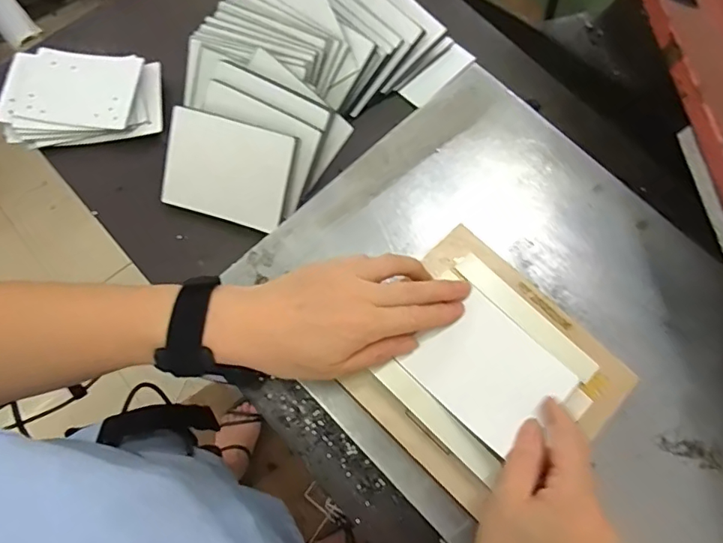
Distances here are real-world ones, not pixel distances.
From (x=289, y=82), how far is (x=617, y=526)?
429 millimetres

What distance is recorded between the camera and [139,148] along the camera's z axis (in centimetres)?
46.9

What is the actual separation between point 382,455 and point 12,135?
0.427m

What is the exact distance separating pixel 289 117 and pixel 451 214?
16.0cm

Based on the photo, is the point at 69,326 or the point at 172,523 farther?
the point at 69,326

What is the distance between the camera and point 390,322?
34.4 cm

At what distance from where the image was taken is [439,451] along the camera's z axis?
1.175 feet

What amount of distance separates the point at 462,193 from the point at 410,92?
13.6cm

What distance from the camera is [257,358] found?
32.7 cm

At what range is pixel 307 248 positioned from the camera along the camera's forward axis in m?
0.420

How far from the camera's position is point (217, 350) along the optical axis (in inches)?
12.61

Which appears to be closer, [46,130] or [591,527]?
[591,527]

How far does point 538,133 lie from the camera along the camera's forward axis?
18.41 inches

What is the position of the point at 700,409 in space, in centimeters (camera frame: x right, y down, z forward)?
(25.8, 10.5, 38.8)

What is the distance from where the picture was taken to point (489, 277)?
39.4 cm

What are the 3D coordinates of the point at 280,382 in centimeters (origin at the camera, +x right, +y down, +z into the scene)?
(-6.6, 9.1, 41.5)

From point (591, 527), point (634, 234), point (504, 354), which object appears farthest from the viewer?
point (634, 234)

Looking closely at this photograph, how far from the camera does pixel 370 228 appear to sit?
1.407 ft

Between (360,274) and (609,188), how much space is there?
0.252 metres

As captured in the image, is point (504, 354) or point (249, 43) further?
point (249, 43)

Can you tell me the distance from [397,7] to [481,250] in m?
0.248

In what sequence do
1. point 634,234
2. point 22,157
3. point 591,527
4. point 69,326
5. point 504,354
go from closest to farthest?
point 591,527 → point 69,326 → point 504,354 → point 634,234 → point 22,157

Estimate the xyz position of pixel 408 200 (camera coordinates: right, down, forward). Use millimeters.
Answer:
(40, -61, 440)
